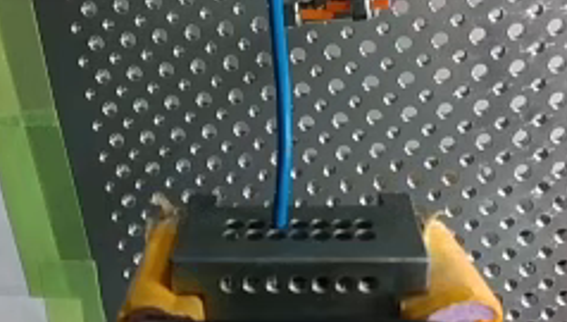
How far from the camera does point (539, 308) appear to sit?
43.5 centimetres

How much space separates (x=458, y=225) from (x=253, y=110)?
0.140 meters

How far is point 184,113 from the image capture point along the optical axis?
1.418ft

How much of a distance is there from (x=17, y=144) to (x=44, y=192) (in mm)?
34

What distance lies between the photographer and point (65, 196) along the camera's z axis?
1.518 ft

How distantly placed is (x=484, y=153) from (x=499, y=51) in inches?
2.31

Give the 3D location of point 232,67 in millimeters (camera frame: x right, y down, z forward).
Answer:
(-30, -55, 420)

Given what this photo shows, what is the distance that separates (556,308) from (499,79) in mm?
146

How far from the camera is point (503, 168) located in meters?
0.412

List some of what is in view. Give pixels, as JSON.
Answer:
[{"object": "grey connector block", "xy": [298, 246]}, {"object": "blue cable", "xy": [284, 58]}]

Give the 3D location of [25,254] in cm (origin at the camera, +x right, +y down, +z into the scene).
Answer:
(-17.2, 6.2, 48.1)

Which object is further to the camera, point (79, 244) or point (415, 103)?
point (79, 244)

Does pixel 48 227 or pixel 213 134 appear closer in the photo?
pixel 213 134

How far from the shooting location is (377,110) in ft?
1.354

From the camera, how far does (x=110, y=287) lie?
47.9cm

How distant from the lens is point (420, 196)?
426mm

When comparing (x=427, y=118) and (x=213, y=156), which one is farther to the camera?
(x=213, y=156)

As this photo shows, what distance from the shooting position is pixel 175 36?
41.8cm
